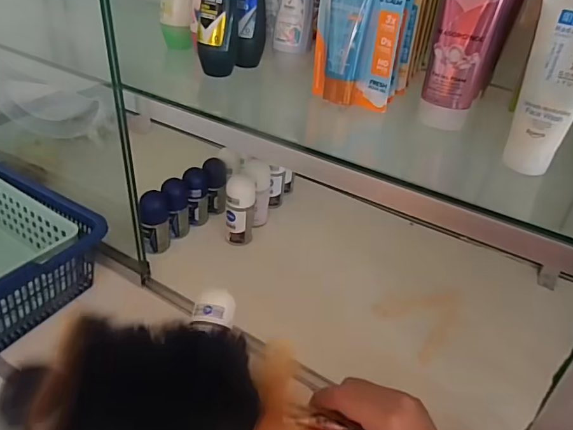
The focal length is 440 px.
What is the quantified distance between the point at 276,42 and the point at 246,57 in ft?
0.140

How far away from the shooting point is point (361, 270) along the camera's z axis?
0.606 meters

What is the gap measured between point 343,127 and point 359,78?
52mm

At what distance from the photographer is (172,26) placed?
503 millimetres

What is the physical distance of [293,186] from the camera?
2.322 ft

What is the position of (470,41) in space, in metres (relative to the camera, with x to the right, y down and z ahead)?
(0.159, -0.150, 0.359)

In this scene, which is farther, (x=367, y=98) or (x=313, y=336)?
(x=313, y=336)

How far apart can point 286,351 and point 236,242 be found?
244mm

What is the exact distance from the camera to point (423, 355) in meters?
0.515

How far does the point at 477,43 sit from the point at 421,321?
340mm

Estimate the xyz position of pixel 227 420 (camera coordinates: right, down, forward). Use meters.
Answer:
(-0.055, 0.192, 0.444)

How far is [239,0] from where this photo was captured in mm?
444

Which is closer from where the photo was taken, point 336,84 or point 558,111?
point 558,111

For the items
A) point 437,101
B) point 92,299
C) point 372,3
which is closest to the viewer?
point 372,3

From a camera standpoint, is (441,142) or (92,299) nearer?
(441,142)

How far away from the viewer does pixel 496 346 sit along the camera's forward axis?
19.43 inches

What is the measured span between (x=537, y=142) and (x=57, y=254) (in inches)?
17.92

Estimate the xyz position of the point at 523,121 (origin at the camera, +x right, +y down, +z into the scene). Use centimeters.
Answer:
(17.9, -7.1, 32.0)

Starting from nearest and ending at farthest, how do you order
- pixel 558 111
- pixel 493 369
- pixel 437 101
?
pixel 558 111 < pixel 437 101 < pixel 493 369

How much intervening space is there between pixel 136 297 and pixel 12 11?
62.6 cm

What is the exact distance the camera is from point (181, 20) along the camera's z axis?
49.9 centimetres

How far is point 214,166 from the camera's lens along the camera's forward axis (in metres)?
0.637

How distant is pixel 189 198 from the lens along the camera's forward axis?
60.8 centimetres
